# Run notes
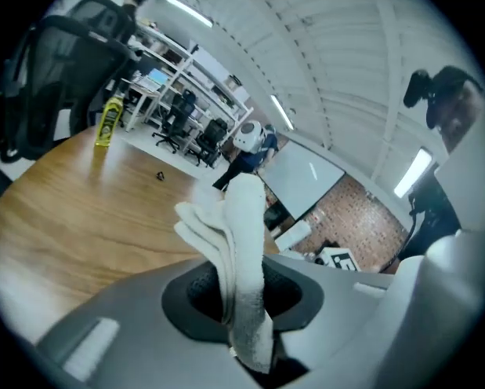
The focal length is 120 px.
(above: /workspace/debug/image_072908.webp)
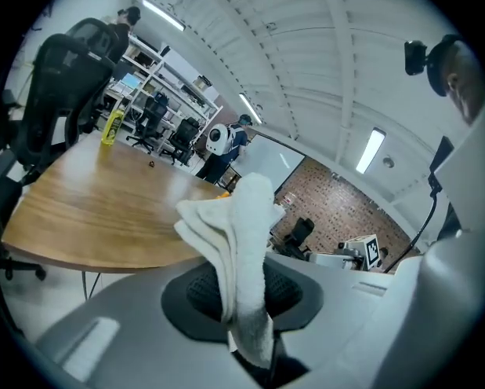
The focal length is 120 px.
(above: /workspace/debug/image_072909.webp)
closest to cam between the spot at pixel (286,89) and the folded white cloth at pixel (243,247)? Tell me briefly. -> The folded white cloth at pixel (243,247) is nearer.
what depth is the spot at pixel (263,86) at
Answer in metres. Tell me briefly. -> I'd say 2.50 meters.
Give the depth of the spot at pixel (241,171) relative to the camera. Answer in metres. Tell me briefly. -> About 2.25 meters from the camera.
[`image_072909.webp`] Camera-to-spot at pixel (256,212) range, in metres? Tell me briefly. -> The depth is 0.09 meters.
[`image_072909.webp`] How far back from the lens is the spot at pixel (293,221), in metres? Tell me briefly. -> About 2.99 meters.
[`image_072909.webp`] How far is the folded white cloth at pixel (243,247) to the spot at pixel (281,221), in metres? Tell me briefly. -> That's roughly 3.32 meters.
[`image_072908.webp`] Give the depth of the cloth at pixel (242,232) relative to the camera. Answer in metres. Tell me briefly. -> Looks like 0.08 meters.
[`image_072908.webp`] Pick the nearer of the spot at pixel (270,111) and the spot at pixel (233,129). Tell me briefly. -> That would be the spot at pixel (233,129).
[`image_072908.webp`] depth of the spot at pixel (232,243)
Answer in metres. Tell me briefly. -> The camera is 0.08 meters from the spot at pixel (232,243).
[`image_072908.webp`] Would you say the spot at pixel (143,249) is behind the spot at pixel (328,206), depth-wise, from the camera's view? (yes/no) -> no
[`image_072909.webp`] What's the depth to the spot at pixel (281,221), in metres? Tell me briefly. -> The spot at pixel (281,221) sits about 3.14 meters away.
